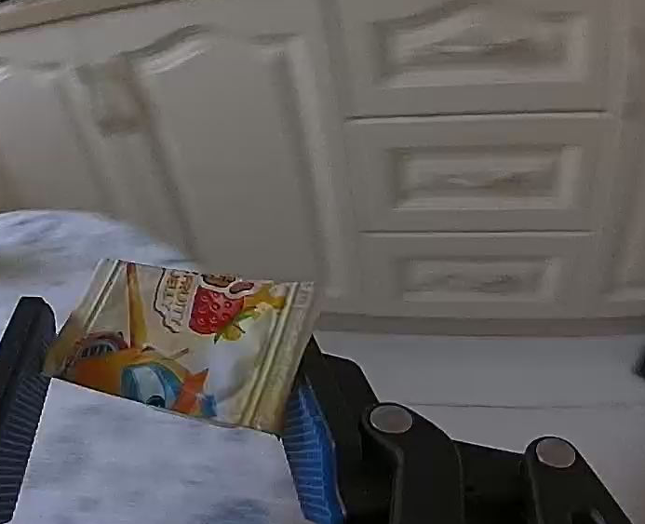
Locate the flat colourful strawberry packet and estimate the distance from the camera (cm). It may not be in the frame, in which case answer skip.
x=194, y=334, 10.4 cm
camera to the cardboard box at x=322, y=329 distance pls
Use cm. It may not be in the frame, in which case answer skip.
skip
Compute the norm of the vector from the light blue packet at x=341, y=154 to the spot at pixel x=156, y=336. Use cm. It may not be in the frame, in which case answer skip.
skip
What's the depth to the spot at pixel x=286, y=102? Use cm.
~84.0 cm.
